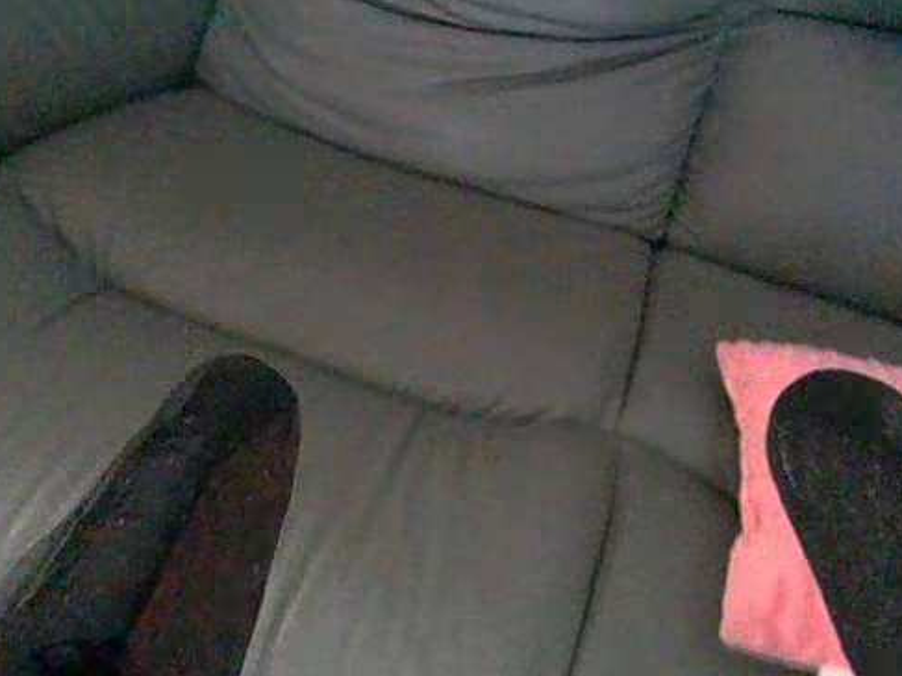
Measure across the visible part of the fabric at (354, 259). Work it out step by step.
Physical size ≈ 52.5 cm
Endpoints: (28, 149), (630, 352)
Apparent size = √((630 − 28)² + (352 − 149)²) = 635 px
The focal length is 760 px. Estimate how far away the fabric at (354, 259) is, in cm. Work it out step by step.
Distance from the camera = focal length × physical size / apparent size = 760 × 52.5 / 635 = 62.8 cm
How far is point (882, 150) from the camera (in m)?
0.663
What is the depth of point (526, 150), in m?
0.710
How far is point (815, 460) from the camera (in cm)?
9.0
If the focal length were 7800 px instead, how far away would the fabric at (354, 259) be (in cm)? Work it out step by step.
Distance from the camera = focal length × physical size / apparent size = 7800 × 52.5 / 635 = 644.9 cm
